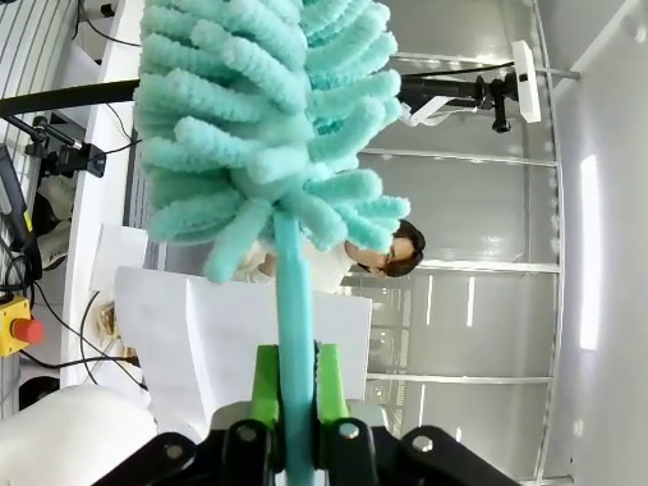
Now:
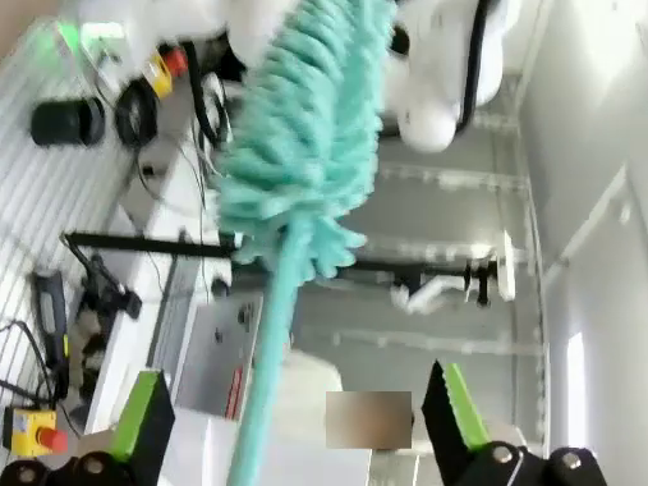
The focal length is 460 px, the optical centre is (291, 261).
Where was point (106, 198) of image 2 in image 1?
[51, 51]
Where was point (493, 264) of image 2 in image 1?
[512, 79]
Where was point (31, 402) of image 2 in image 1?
[2, 293]
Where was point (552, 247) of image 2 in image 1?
[562, 59]
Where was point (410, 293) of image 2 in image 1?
[412, 110]
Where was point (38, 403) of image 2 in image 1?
[11, 291]
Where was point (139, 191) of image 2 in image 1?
[88, 34]
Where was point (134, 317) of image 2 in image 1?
[99, 173]
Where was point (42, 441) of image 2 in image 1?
[18, 335]
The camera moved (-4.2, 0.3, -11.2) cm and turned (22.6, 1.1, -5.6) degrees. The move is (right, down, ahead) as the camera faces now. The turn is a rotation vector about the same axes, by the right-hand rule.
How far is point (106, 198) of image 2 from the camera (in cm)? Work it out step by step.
Match in image 1: (51, 51)
Lens distortion: too large to triangulate
Depth by eye ≈ 93.4 cm
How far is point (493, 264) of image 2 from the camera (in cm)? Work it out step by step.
Match in image 1: (512, 79)
Lens distortion: too large to triangulate
Depth by eye ≈ 53.9 cm
